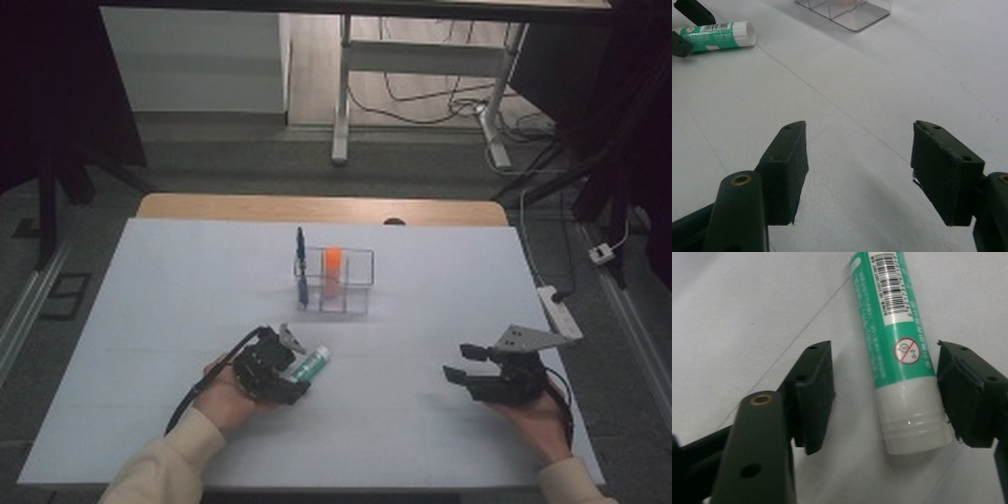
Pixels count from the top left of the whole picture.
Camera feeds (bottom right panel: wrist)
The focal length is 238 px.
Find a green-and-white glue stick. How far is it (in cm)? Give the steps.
Pixel: (895, 334)
Edge pixels: (870, 356), (924, 343)
Span in pixels = √((924 - 870)² + (356 - 343)²) = 56 px
Real span ≈ 2.2 cm
Distance from the camera = focal length × real span / span in pixels = 238 × 2.2 / 56 = 9.3 cm
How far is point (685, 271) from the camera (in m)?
0.12
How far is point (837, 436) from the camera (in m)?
0.11
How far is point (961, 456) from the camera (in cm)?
10.7
